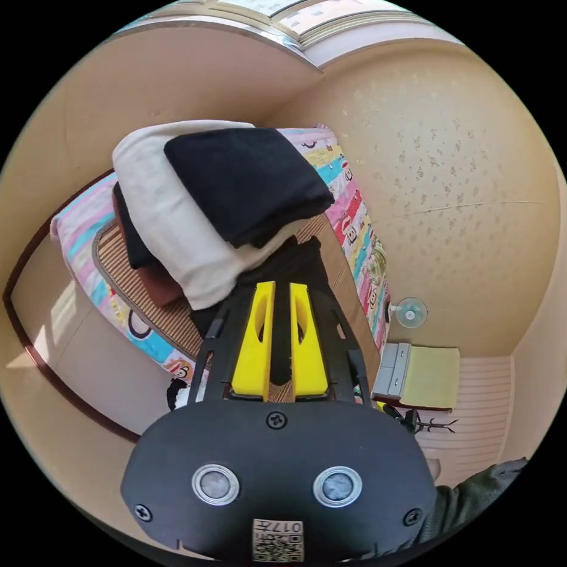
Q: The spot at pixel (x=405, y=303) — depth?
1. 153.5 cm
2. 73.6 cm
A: 1. 153.5 cm
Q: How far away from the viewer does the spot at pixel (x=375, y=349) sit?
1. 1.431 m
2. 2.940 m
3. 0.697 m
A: 1. 1.431 m
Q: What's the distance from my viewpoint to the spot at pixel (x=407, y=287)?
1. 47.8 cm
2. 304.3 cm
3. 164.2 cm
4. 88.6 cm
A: 3. 164.2 cm
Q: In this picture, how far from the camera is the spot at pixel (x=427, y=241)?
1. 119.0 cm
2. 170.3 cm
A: 1. 119.0 cm
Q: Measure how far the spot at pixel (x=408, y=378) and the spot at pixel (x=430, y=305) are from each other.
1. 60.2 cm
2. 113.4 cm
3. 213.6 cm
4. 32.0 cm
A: 2. 113.4 cm
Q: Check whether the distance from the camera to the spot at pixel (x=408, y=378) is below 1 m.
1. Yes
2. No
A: 2. No
